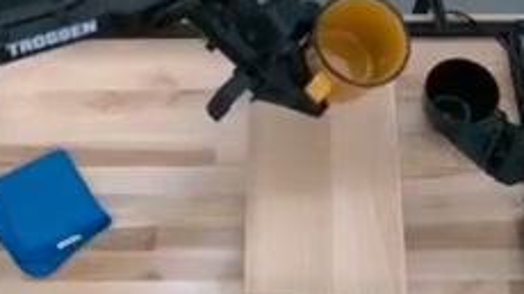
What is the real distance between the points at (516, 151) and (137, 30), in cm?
43.0
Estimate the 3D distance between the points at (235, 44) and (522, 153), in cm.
33.7
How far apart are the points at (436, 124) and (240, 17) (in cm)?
28.9
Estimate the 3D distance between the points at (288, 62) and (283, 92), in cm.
3.4
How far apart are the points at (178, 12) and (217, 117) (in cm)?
11.5
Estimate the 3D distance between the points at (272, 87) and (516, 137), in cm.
27.3
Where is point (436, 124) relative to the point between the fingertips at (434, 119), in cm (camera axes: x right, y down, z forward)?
0.1, 0.6, -0.8
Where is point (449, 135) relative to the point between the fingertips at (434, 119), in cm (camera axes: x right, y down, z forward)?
1.5, 2.0, -1.5
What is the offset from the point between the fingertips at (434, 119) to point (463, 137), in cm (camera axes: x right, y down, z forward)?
3.0, 2.2, -2.0
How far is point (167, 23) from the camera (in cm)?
75.0
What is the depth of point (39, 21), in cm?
71.1
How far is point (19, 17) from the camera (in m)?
0.711
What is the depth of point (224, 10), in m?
0.776
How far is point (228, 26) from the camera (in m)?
0.767
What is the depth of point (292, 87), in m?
0.783
